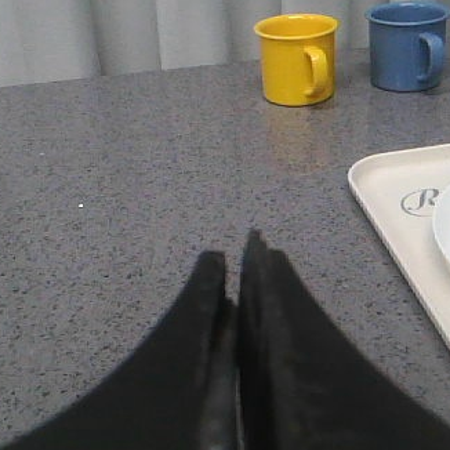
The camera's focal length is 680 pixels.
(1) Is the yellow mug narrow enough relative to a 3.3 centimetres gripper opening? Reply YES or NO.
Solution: NO.
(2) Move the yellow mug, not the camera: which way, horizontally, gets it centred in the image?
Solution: Left.
